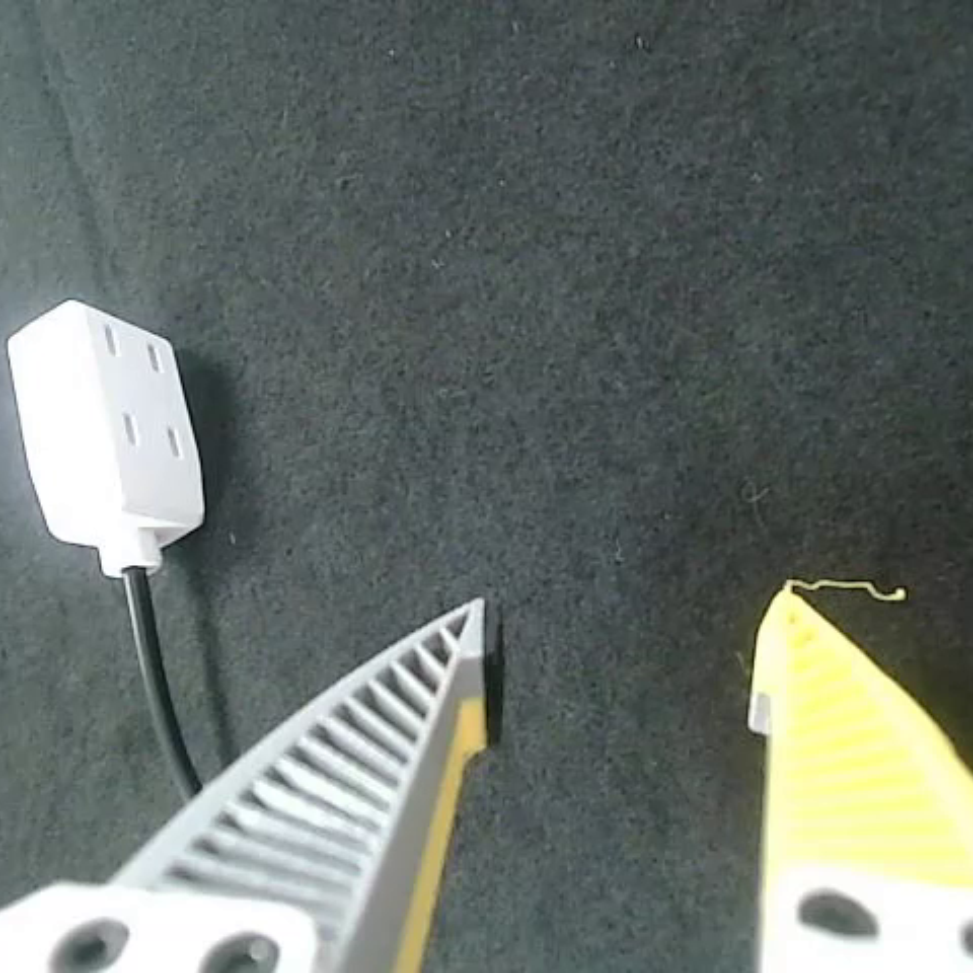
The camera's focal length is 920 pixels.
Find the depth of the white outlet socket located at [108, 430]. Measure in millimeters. Approx. 189 mm.
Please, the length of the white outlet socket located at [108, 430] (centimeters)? Approx. 5.7 cm.
